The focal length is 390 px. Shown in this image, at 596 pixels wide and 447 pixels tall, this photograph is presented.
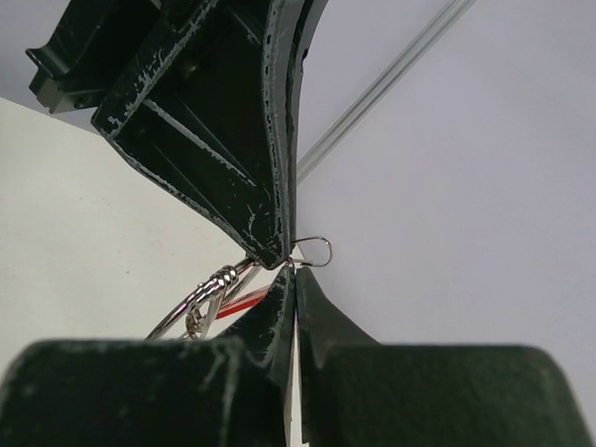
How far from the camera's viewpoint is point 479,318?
63.4 centimetres

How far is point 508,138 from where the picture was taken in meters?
0.678

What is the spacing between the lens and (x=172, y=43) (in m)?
0.115

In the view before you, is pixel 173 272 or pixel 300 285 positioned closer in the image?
pixel 300 285

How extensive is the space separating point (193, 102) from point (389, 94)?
2.686 feet

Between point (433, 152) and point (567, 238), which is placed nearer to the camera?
point (567, 238)

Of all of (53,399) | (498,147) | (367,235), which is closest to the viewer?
(53,399)

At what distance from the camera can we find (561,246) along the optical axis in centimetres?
58.4

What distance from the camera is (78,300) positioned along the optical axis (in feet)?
1.416

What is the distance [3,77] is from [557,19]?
3.040 ft

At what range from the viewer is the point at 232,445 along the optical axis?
32 millimetres

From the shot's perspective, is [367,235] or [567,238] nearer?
[567,238]

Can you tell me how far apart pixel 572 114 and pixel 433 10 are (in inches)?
14.35

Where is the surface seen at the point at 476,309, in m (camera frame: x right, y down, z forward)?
(0.300, 0.145, 0.641)

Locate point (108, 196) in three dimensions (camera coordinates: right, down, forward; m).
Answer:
(-0.285, -0.040, 0.579)

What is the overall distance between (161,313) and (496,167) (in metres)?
0.599

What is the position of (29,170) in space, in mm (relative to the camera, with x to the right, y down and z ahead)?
(-356, -70, 508)

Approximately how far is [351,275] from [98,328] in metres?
0.517

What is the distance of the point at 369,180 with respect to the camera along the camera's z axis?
0.850 m

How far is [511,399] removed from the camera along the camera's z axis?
0.031m

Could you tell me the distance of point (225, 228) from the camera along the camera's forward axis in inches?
6.06

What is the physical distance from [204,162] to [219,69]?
33mm

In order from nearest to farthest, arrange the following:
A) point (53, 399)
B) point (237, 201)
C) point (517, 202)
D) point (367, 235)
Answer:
point (53, 399), point (237, 201), point (517, 202), point (367, 235)
